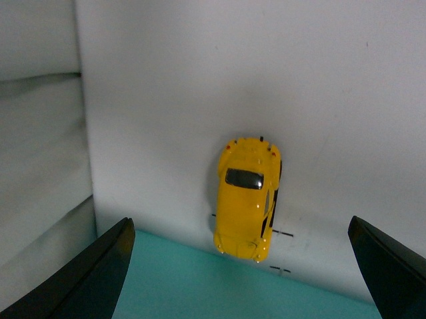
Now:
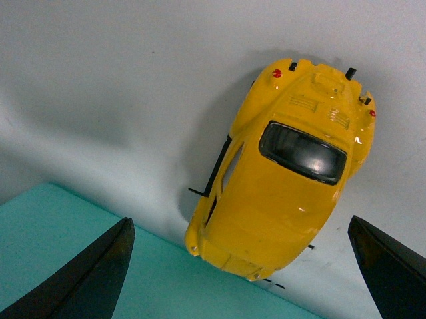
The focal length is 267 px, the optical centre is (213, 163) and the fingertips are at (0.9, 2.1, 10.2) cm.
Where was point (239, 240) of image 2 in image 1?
[230, 227]
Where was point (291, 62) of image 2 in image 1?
[234, 140]
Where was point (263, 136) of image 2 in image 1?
[226, 175]
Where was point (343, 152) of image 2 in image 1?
[261, 174]
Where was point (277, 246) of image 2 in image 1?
[248, 226]
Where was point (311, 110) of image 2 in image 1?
[243, 159]
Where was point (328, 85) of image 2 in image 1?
[250, 147]
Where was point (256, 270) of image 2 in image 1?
[254, 250]
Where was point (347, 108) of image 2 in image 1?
[259, 154]
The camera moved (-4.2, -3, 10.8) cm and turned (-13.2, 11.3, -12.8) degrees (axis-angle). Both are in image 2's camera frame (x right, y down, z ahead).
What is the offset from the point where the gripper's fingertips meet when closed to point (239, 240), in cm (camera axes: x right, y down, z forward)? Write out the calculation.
Same point in image 1: (230, 227)
Lens distortion: small
Without the rotation = (230, 227) rotated by (13.2, -11.3, 12.8) degrees = (170, 161)
Disparity in y = 161 − 240 = -79 px
Pixels from centre = 161 − 163 = -2 px
Depth = (focal length × move down − pixels from centre × move ahead) / disparity = (267 × (-3) − (-2) × 10.8) / (-79) = (-801 − (-21.6)) / (-79) = -779.4 / (-79) = 9.9 cm
Right of the camera = (x − centre x) × depth / focal length = (239 − 213) × 9.9 / 267 = 1.0 cm
Down from the camera = (y − centre y) × depth / focal length = (240 − 163) × 9.9 / 267 = 2.9 cm
From the fingertips = (right, down, depth) − fingertips = (1.0, 2.9, 9.9) − (0.9, 2.1, 10.2) = (0.1, 0.8, -0.3) cm
Between the fingers? yes
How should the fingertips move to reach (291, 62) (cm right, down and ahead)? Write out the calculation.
Same point in image 1: (234, 140)
Lens distortion: small
Without the rotation = (234, 140) rotated by (13.2, -11.3, 12.8) degrees = (193, 75)
Disparity in x = 193 − 291 = -98 px
Pixels from centre = 193 − 213 = -20 px
Depth = (focal length × move right − pixels from centre × move ahead) / disparity = (267 × (-4.2) − (-20) × 10.8) / (-98) = (-1121.4 − (-216)) / (-98) = -905.4 / (-98) = 9.2 cm
Right of the camera = (x − centre x) × depth / focal length = (291 − 213) × 9.2 / 267 = 2.7 cm
Down from the camera = (y − centre y) × depth / focal length = (62 − 163) × 9.2 / 267 = -3.5 cm
From the fingertips = (right, down, depth) − fingertips = (2.7, -3.5, 9.2) − (0.9, 2.1, 10.2) = (1.8, -5.6, -1.0) cm
Between the fingers? no
